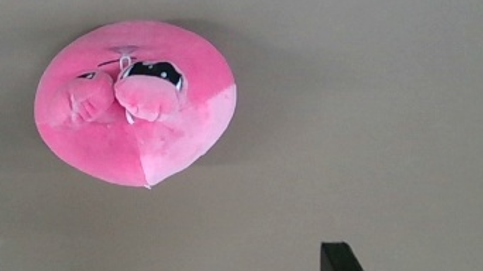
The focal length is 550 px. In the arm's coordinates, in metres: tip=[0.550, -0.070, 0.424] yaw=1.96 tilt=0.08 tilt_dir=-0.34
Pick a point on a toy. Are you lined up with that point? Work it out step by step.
Toy: pixel (139, 96)
Where the gripper would land: (200, 56)
Error right in the picture ≈ -0.044 m
Error up in the picture ≈ -0.014 m
Picture right, in the arm's axes = (cos(yaw), sin(yaw)) = (cos(1.96), sin(1.96)) = (-0.379, 0.925)
Picture up, in the arm's axes = (-sin(yaw), cos(yaw)) = (-0.925, -0.379)
Move = error right · picture right + error up · picture up = -0.044 · (-0.379, 0.925) + (-0.014) · (-0.925, -0.379) = (0.030, -0.035) m
Goal = tip + move = (0.550, -0.070) + (0.030, -0.035) = (0.580, -0.105) m
Length of the move = √(0.030² + (-0.035)²) = 0.046 m
Lined up (within 0.02 m)? 0.046 ≥ 0.02, so no
